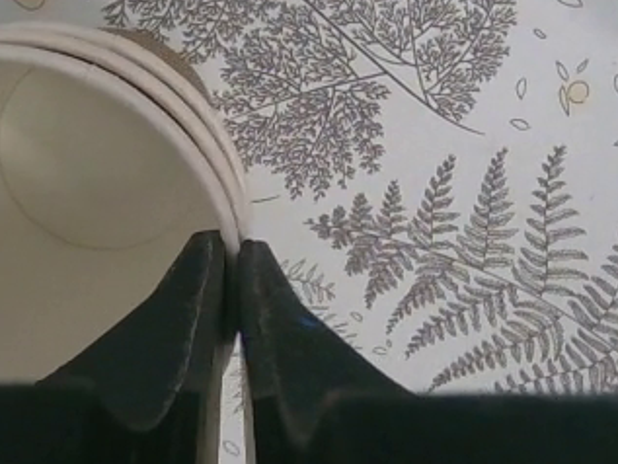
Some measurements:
> Distance of the point at (x=441, y=367) from the lens?
[a] 52.3 centimeters [b] 29.4 centimeters [c] 93.2 centimeters
b
> farther from camera: the point at (x=587, y=154) or the point at (x=57, y=293)?
[a] the point at (x=587, y=154) [b] the point at (x=57, y=293)
a
> Tell me the distance between the point at (x=310, y=346) and the point at (x=57, y=293).
[a] 5.9 centimeters [b] 3.1 centimeters [c] 20.3 centimeters [d] 10.9 centimeters
d
> Give me the difference in range between the point at (x=39, y=236) and the point at (x=197, y=262), the first being farther.
[a] 6.2 centimeters [b] 3.3 centimeters [c] 11.8 centimeters
a
> Taking depth into account, what's the distance between the point at (x=39, y=236) and the point at (x=441, y=367)?
[a] 34.4 centimeters [b] 7.8 centimeters [c] 16.4 centimeters [d] 72.3 centimeters
c
> Which is the more faraway one, the point at (x=156, y=182) or the point at (x=310, y=346)?
[a] the point at (x=156, y=182) [b] the point at (x=310, y=346)
a
> I want to know how far the point at (x=156, y=182) is from the point at (x=587, y=154).
[a] 64.9 centimeters [b] 7.6 centimeters [c] 31.8 centimeters [d] 15.6 centimeters
d
